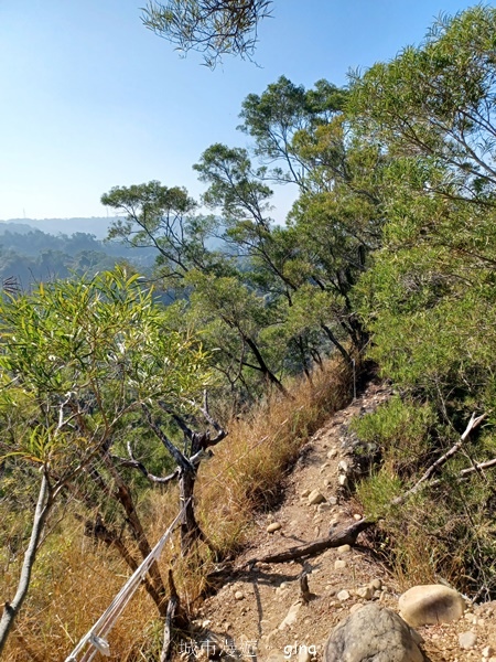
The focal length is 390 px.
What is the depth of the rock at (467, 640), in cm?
146.8
